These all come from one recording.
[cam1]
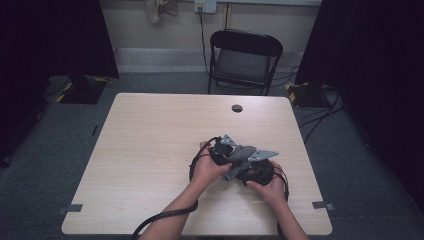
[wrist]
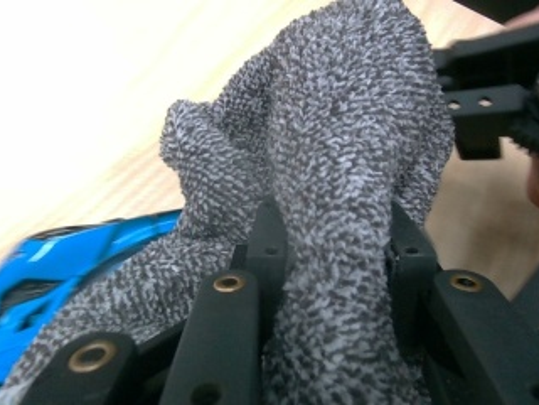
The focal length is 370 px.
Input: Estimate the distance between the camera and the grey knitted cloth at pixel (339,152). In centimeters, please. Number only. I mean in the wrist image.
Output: 8.1
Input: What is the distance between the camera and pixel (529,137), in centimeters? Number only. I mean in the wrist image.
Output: 11.5
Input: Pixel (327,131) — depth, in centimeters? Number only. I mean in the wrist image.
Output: 8.5
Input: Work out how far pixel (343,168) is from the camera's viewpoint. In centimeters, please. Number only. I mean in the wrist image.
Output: 8.0
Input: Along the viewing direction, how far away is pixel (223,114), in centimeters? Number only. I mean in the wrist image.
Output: 12.4
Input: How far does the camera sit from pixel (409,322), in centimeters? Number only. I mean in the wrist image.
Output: 7.3
